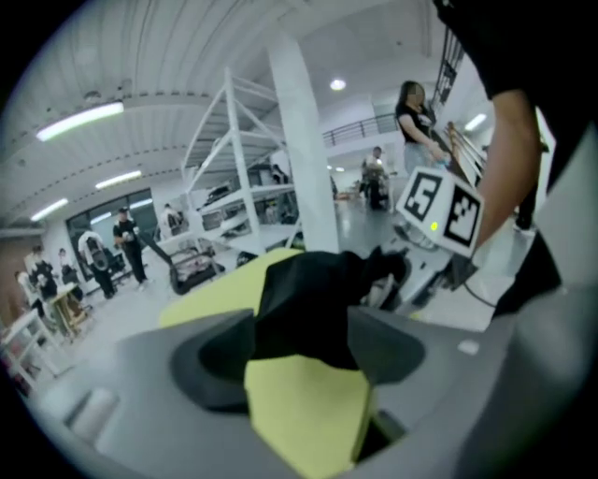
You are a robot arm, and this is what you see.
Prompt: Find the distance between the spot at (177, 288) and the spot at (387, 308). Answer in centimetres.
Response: 134.8

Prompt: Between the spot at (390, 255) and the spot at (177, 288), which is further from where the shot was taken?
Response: spot at (177, 288)

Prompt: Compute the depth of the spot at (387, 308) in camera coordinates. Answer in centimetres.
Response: 14.1

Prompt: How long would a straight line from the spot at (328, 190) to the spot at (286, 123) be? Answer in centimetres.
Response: 66.7

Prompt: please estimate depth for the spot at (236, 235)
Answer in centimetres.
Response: 141.3

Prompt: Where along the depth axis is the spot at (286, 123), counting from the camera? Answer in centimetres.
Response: 96.0

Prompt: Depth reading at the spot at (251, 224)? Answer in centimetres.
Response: 91.4

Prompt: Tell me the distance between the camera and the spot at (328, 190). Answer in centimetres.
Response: 116.7

